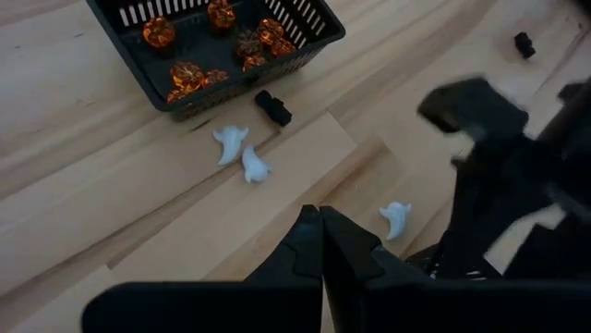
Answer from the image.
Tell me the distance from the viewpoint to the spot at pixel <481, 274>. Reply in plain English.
I'd say 210 mm.
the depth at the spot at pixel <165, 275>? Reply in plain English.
Looks like 193 mm.
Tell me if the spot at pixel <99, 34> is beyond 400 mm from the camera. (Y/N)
N.
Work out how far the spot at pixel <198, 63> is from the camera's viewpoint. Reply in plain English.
Close to 246 mm.
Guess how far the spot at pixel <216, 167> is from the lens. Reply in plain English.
I'd say 225 mm.
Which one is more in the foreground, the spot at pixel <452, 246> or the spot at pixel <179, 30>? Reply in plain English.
The spot at pixel <452, 246> is in front.
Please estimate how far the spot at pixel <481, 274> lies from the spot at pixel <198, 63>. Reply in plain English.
~269 mm
